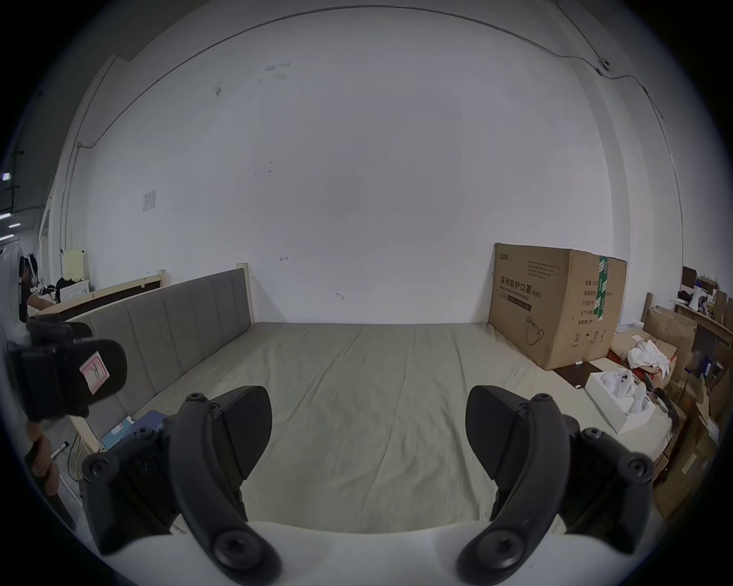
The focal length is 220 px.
Can you tell how far the surface at (199, 269) is from the camera? Reply in plain English.
Close to 123.4 centimetres.
Would you say the surface at (264, 331) lies more than 90 centimetres from where the camera is? Write 1 for yes and 0 for no.
1
Report the depth value at the surface at (229, 189). Reply in plain English.
Approximately 110.8 centimetres.
Does the camera see the surface at (229, 330) from a shorter distance than the surface at (254, 261)? Write 1 for yes and 0 for no.
1
please estimate depth for the surface at (445, 200)
Reply in plain English.
Maybe 107.7 centimetres.
distance camera the surface at (376, 160)
Reply in plain English.
Looks like 104.5 centimetres.
What's the as-the-crow-flies distance from the surface at (229, 330) to the surface at (199, 269)? Reply in plain English.
Best guess: 63.3 centimetres.
